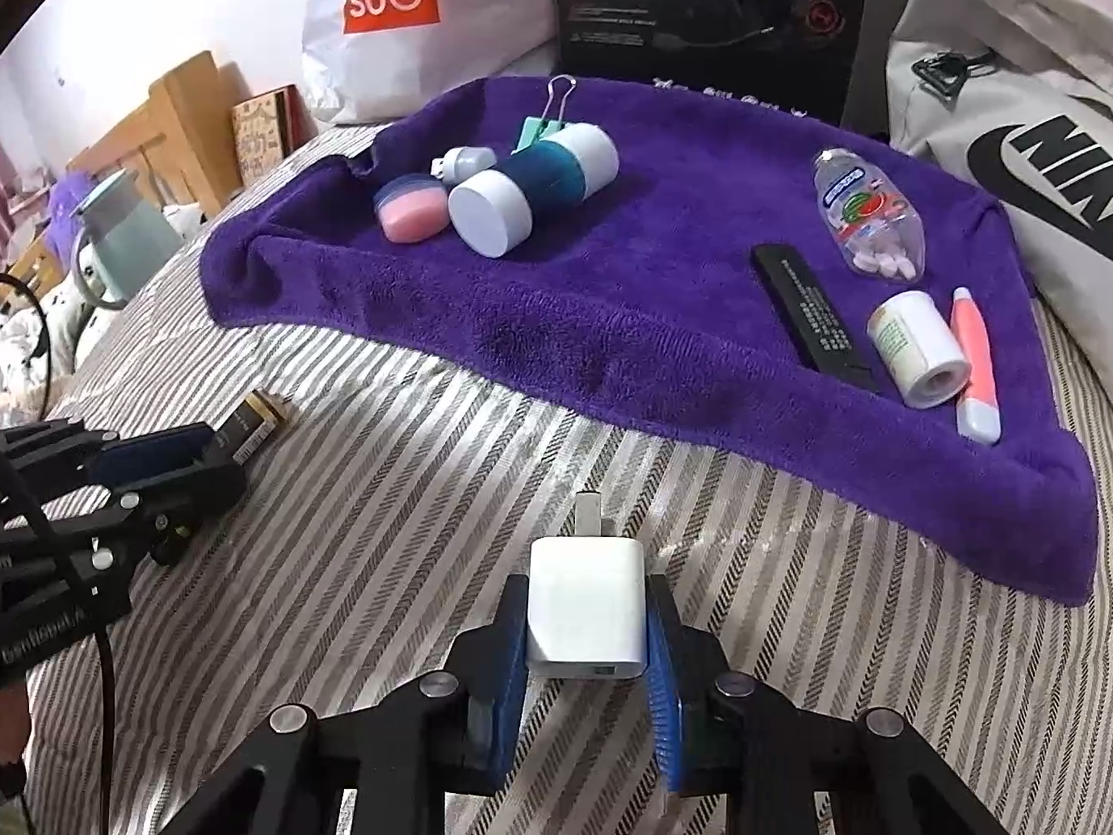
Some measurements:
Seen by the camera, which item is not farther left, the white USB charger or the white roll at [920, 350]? the white roll
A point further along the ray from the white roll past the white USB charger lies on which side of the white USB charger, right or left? left
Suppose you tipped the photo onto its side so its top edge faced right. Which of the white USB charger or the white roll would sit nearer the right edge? the white roll
